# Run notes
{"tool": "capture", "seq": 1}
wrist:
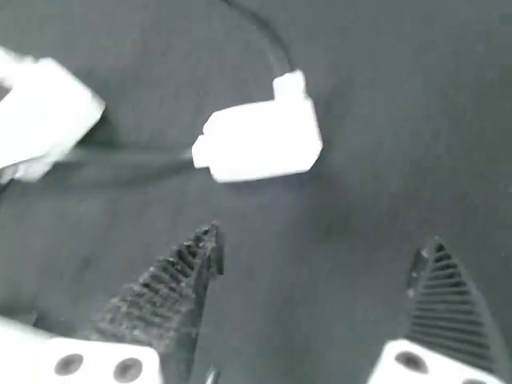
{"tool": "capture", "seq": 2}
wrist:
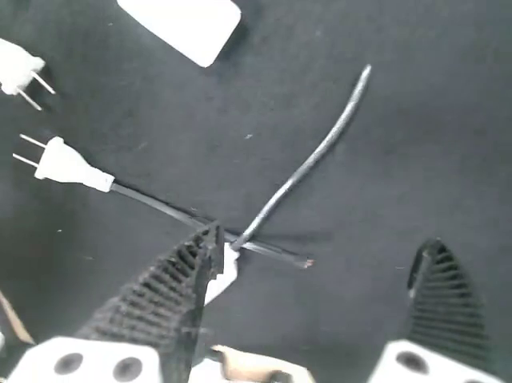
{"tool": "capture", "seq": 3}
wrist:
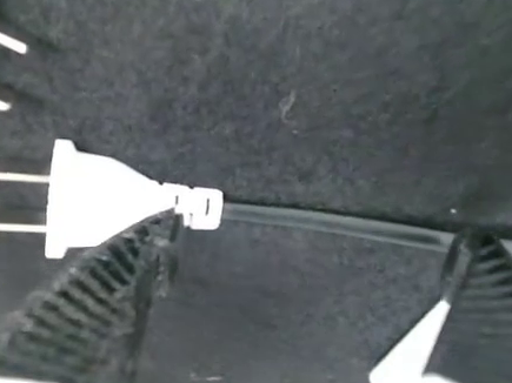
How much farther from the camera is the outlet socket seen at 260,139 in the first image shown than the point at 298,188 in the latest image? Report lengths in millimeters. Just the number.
44
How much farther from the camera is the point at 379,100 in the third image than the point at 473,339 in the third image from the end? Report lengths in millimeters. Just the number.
25
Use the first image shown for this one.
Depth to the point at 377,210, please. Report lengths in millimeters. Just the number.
183
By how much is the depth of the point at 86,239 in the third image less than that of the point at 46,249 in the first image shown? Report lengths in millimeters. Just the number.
57
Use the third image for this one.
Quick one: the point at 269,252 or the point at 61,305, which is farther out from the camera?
point at 269,252
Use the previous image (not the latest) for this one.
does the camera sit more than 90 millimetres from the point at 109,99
yep
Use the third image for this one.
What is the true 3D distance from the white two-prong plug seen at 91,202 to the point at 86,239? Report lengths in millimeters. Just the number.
10
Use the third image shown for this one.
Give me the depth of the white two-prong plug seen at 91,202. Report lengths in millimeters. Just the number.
114
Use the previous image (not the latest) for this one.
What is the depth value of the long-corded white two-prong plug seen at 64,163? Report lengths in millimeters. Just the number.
213
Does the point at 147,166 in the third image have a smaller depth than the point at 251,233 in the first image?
yep
